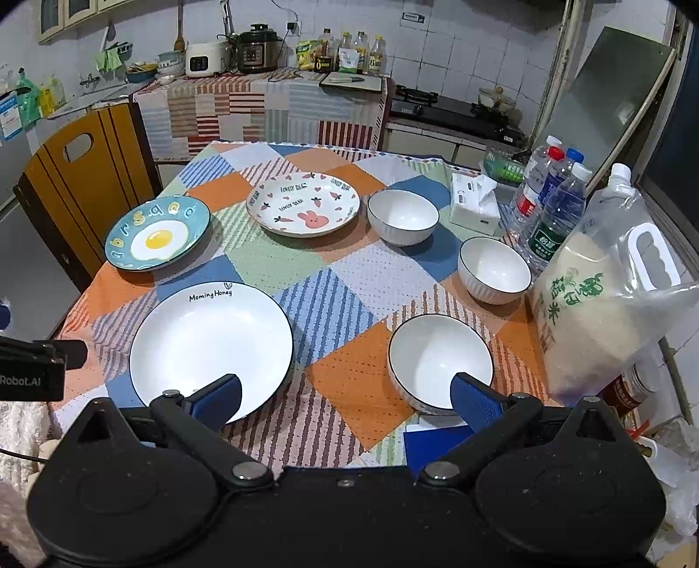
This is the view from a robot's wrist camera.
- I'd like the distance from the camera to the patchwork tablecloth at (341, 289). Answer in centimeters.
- It's 46.7 cm away.
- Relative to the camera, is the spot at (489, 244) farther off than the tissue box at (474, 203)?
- No
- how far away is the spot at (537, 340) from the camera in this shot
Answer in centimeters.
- 42.5 cm.
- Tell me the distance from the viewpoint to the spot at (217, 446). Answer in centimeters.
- The spot at (217, 446) sits about 6.4 cm away.
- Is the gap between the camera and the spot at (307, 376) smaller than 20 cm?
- No
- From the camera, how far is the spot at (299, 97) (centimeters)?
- Close to 126.1 cm.
